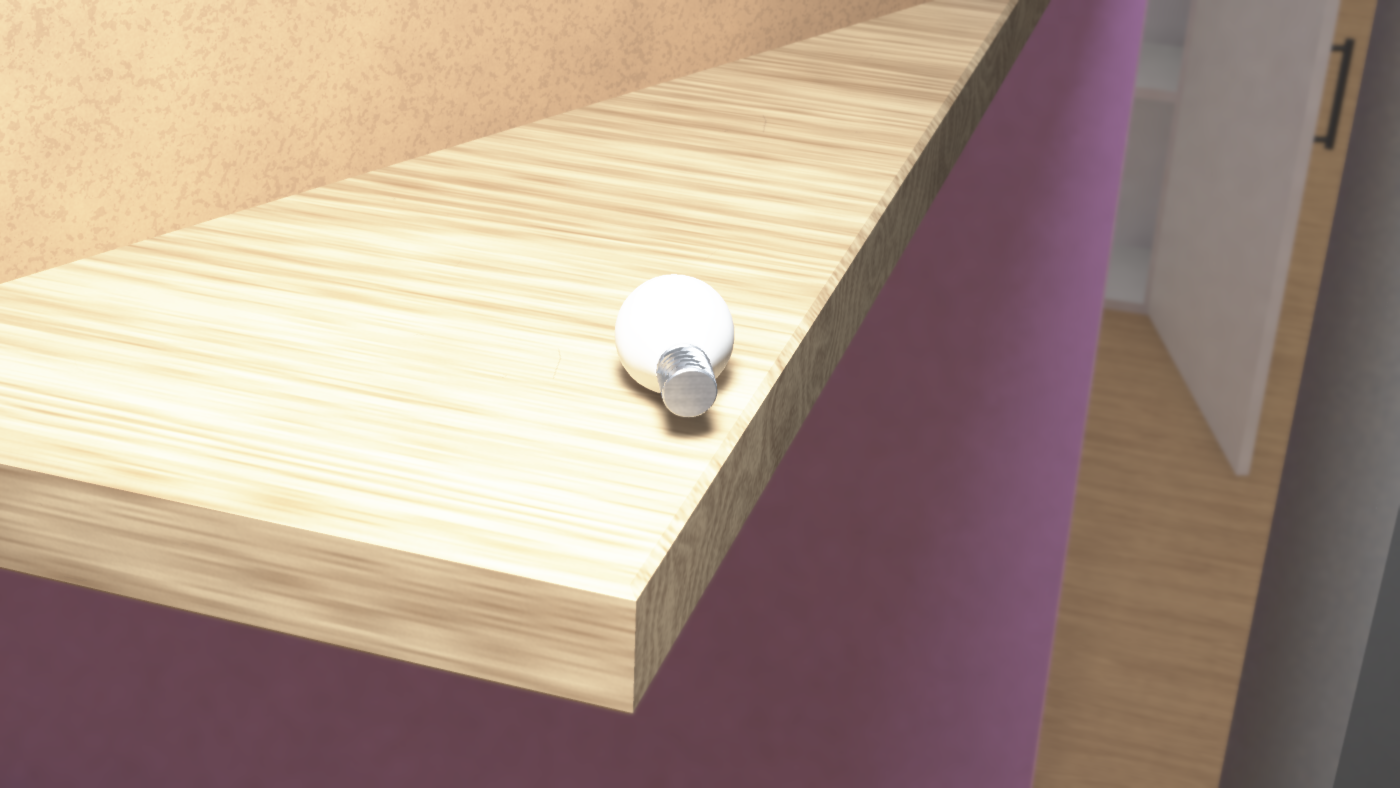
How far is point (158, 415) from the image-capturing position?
428 millimetres

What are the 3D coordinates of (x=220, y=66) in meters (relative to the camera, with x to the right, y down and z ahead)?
(-0.120, -0.082, 0.505)

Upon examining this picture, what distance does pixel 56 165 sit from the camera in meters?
0.481

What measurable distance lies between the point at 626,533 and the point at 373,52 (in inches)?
7.90

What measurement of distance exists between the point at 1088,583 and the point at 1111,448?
0.988ft

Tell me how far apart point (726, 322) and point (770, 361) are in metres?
0.029

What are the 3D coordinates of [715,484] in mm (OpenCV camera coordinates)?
(3, 19, 420)

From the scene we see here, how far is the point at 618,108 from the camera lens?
0.605 m

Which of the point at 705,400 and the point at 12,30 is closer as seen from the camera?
the point at 705,400

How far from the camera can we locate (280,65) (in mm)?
518

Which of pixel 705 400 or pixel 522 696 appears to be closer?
pixel 705 400

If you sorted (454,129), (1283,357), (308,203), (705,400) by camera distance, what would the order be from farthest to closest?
(1283,357)
(454,129)
(308,203)
(705,400)

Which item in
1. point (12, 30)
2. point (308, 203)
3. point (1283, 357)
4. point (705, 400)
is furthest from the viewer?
point (1283, 357)

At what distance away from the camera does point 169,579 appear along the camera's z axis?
1.352 ft

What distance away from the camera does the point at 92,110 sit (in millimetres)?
483

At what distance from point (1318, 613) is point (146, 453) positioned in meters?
0.265

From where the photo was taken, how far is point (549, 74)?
0.589 metres

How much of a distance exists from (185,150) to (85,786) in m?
1.341

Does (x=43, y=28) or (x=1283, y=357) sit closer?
(x=43, y=28)

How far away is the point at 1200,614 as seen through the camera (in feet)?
6.801

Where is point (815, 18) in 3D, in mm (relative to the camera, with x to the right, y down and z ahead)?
(38, -125, 669)

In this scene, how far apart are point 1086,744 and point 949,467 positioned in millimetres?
647

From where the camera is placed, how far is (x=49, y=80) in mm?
472
